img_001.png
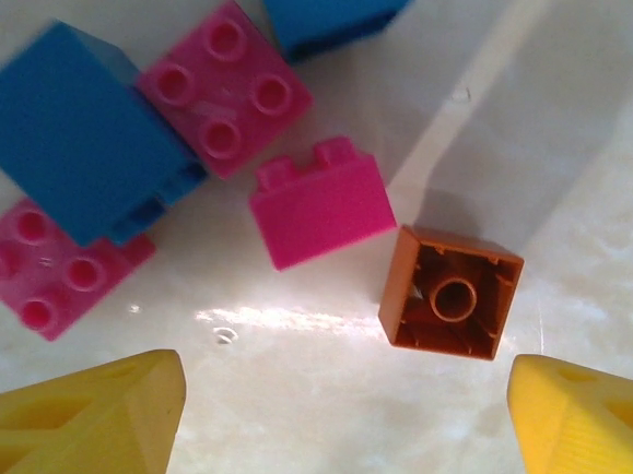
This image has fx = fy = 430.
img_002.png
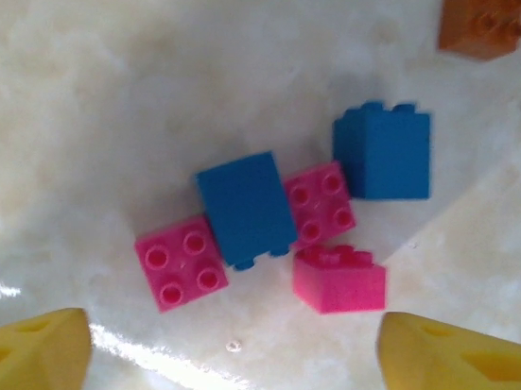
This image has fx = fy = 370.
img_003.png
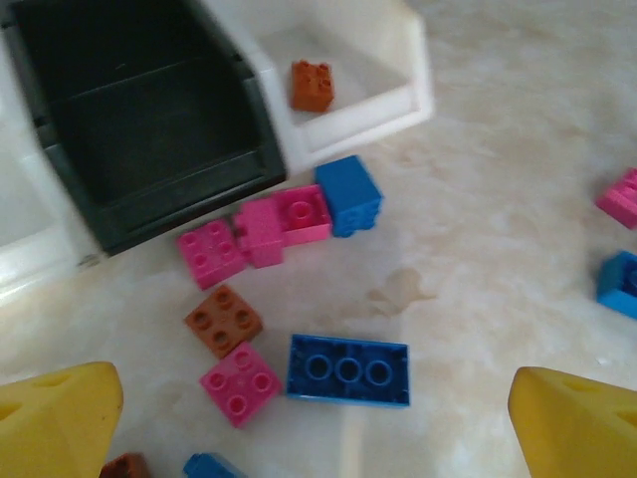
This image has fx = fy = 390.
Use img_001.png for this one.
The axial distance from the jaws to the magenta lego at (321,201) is 0.02 m.
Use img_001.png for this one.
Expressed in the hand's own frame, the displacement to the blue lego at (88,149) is 0.06 m to the left, 0.04 m up and 0.02 m forward.
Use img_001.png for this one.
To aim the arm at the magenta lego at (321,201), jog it 0.01 m to the left and 0.03 m up.
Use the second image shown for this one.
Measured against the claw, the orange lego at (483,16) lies right.
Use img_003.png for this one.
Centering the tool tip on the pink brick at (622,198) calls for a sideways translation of 0.22 m to the right.
